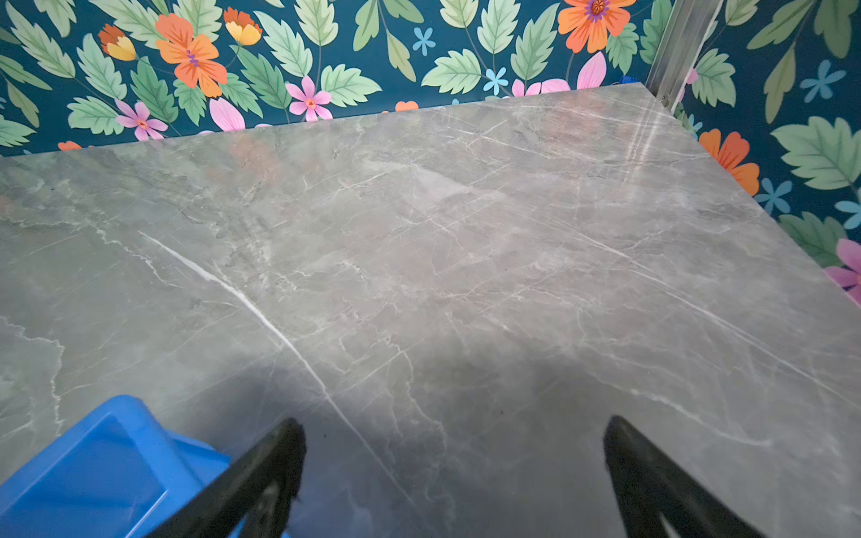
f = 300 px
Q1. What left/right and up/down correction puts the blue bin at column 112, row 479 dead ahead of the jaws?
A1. 145 mm to the left and 50 mm down in the gripper frame.

